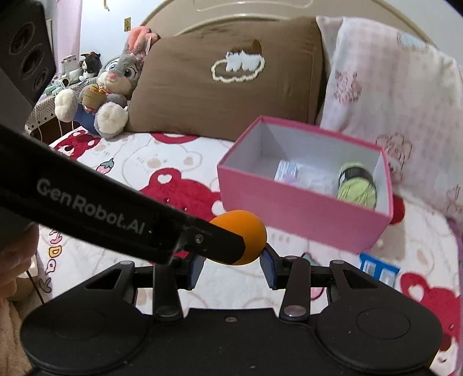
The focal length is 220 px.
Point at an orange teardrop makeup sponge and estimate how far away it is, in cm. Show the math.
Position in the image: (245, 224)
Edge pixels: (230, 211), (256, 259)
Span in the image = √((256 − 230)² + (259 − 211)²) = 55 px
Real span ≈ 3.5 cm
Distance = focal length × real span / span in the image = 220 × 3.5 / 55 = 14.0 cm
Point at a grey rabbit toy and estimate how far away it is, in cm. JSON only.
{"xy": [108, 97], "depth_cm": 62.9}
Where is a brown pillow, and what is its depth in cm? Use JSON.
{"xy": [177, 95], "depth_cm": 57.2}
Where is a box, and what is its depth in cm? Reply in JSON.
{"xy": [314, 214], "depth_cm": 31.5}
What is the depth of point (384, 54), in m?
0.280
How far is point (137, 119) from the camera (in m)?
0.653
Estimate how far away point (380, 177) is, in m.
0.352
